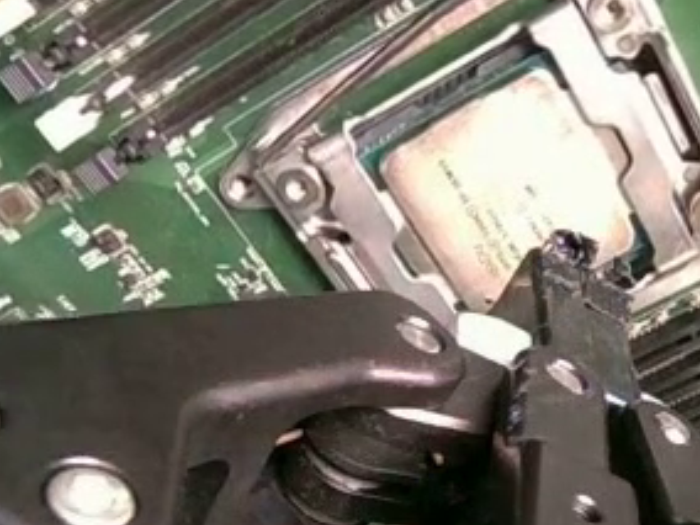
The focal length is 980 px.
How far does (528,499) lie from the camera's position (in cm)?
9.0

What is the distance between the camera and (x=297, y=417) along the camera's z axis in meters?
0.10

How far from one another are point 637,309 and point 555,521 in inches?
5.06

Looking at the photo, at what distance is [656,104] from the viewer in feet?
0.60

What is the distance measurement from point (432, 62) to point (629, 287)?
6.1cm

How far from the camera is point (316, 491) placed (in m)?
0.11

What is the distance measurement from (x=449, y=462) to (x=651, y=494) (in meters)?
0.02

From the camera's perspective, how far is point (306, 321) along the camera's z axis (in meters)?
0.11

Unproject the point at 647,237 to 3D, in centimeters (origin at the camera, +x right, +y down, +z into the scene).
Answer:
(6.0, -0.5, 19.4)

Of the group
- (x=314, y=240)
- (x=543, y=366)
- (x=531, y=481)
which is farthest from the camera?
(x=314, y=240)

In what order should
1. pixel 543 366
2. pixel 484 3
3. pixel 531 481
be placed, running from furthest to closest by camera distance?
pixel 484 3
pixel 543 366
pixel 531 481

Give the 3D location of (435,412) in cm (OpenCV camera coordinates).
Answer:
(1.0, 1.8, 11.3)

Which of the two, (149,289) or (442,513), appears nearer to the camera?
(442,513)

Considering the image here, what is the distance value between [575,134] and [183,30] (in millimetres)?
76

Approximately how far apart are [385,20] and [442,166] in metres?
0.03

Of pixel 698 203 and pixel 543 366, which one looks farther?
pixel 698 203

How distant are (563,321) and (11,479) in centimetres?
8.7

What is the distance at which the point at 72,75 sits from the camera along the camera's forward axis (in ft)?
0.64

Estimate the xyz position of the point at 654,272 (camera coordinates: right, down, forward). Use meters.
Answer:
(0.063, 0.002, 0.197)

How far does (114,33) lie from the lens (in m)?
0.19

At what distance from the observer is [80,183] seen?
0.21 metres

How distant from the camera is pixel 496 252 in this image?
7.81 inches

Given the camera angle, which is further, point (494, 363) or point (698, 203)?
point (698, 203)
